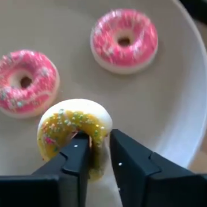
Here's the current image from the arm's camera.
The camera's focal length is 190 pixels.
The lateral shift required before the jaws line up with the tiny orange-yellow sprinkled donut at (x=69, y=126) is 1.8 cm to the left.
